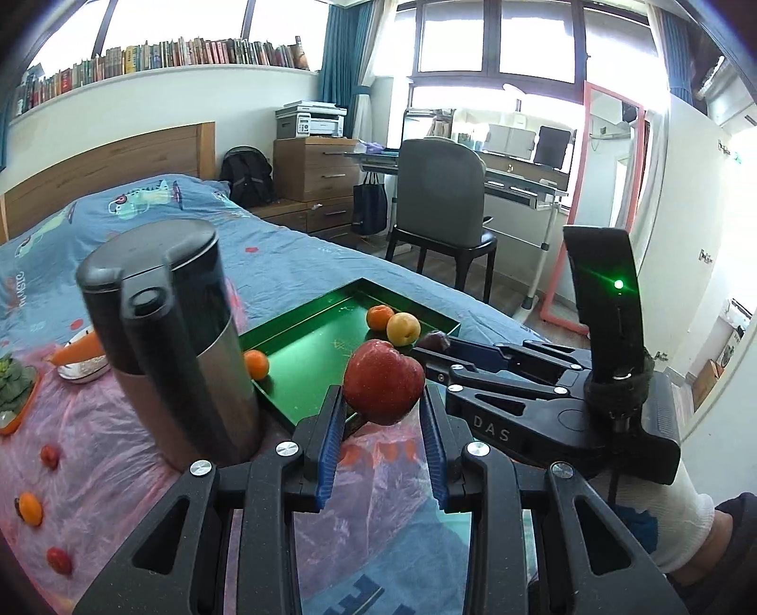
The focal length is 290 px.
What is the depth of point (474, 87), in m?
1.462
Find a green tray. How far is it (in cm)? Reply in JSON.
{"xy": [312, 353], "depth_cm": 42.2}
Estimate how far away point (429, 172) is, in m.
1.084
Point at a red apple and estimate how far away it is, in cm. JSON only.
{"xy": [383, 387], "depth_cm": 10.1}
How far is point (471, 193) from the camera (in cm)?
103.2
